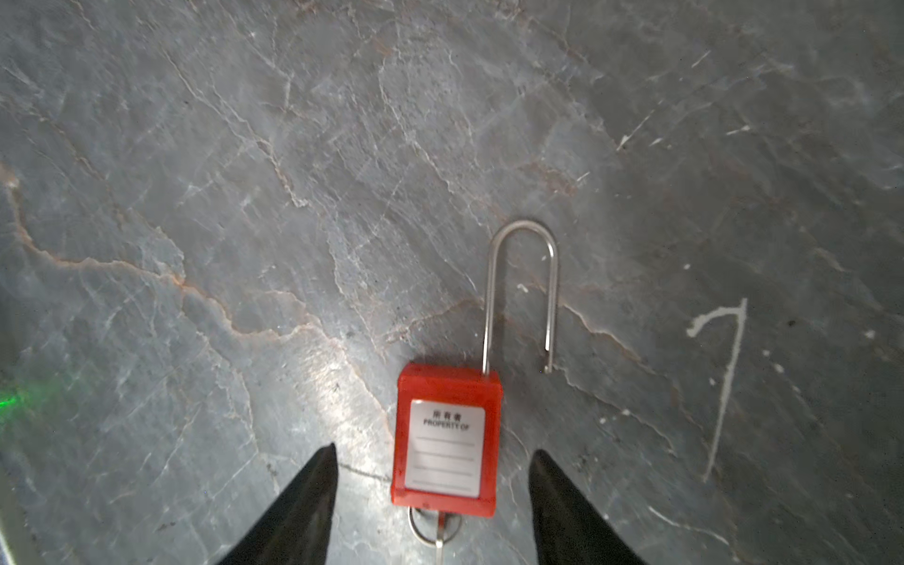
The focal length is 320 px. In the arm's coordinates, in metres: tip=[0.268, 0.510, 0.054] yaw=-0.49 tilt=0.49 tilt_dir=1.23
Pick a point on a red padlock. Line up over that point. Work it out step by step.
Red padlock: pixel (450, 399)
Spot straight below the gripper: (433, 429)
Offset right in the picture ≈ 0.006 m
Offset up in the picture ≈ 0.010 m
Picture right, in the arm's axes = (cos(yaw), sin(yaw)) = (cos(-0.49), sin(-0.49)) = (0.882, -0.471)
Picture up, in the arm's axes = (-sin(yaw), cos(yaw)) = (0.471, 0.882)
Move = offset right × picture right + offset up × picture up = 0.006 × (0.882, -0.471) + 0.010 × (0.471, 0.882) = (0.010, 0.006) m
New position = tip + move = (0.268, 0.510) + (0.010, 0.006) = (0.278, 0.516) m
Distance to move = √(0.010² + 0.006²) = 0.012 m
Already lined up (within 0.02 m)? 0.012 < 0.02, so yes
